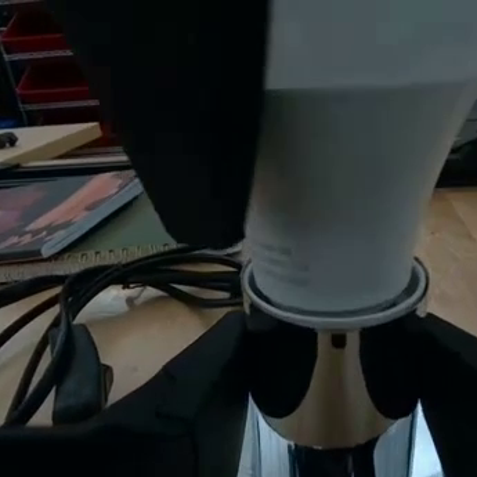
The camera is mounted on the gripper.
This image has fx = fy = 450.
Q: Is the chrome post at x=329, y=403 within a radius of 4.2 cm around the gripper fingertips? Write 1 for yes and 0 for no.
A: 1
